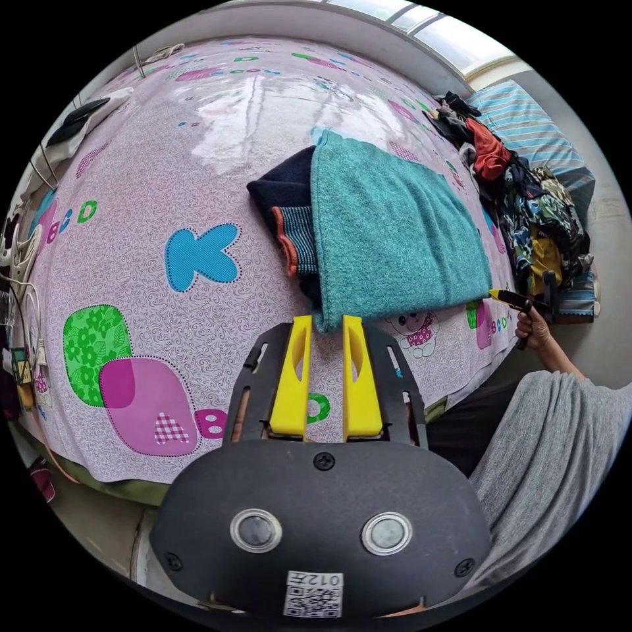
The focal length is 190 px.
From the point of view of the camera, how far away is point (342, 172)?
0.198 metres

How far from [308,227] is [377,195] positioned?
126 mm

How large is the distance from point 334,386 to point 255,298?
13.2 centimetres

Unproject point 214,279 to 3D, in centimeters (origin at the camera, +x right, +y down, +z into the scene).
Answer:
(-10.6, -4.3, 17.1)

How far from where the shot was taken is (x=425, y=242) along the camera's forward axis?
0.796 feet

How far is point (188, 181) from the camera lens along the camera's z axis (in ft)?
0.504

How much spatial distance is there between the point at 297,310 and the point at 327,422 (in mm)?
138

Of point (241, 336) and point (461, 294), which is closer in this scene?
point (241, 336)

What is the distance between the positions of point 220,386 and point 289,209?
0.198 metres

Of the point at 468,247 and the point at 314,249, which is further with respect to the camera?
the point at 468,247

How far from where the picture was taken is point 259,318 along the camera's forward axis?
186mm

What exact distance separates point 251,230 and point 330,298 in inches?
4.57

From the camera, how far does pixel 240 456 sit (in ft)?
0.152

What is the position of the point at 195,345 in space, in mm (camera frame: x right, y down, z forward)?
(-123, 24, 163)

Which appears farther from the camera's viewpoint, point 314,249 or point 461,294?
point 461,294

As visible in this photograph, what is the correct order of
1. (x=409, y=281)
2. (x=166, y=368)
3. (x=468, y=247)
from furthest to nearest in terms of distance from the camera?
(x=468, y=247) → (x=409, y=281) → (x=166, y=368)

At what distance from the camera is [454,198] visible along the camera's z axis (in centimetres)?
30.6

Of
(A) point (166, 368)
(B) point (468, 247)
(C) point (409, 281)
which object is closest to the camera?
(A) point (166, 368)

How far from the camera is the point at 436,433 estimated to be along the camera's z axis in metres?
0.261

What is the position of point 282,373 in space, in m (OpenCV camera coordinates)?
(-0.017, 0.024, 0.083)

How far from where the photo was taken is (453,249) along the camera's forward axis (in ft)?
0.887

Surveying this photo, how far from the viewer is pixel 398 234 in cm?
22.1

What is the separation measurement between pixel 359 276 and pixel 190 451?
0.278 metres
